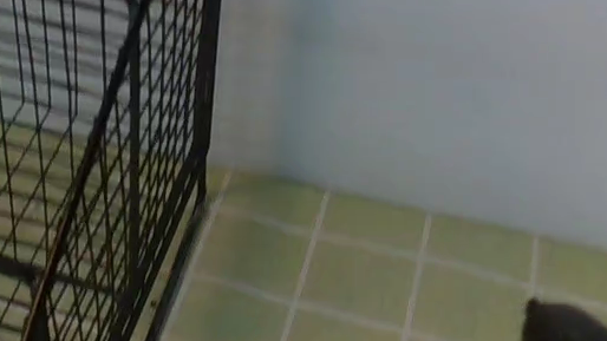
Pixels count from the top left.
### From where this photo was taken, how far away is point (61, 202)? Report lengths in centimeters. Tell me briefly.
Point (61, 202) has a depth from the camera of 50.3 cm.

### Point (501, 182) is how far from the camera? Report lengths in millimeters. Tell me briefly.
Measured from the camera, point (501, 182) is 493 mm away.

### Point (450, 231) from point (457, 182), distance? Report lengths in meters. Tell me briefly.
The estimated distance from point (457, 182) to point (450, 231) is 0.032 m.

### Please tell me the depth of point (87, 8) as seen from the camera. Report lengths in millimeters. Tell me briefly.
From where the picture was taken, point (87, 8) is about 453 mm away.

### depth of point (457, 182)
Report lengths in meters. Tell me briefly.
In this image, the depth of point (457, 182) is roughly 0.499 m.

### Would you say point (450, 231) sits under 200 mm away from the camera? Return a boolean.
false

